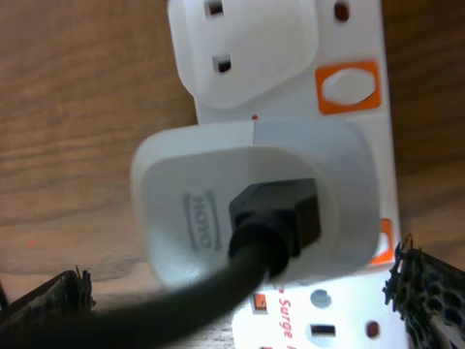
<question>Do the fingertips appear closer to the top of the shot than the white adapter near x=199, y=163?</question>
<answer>No.</answer>
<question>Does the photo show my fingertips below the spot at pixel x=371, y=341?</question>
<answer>No.</answer>
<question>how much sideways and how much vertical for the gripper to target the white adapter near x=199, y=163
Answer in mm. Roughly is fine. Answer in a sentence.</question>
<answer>8mm left and 40mm up should do it.</answer>
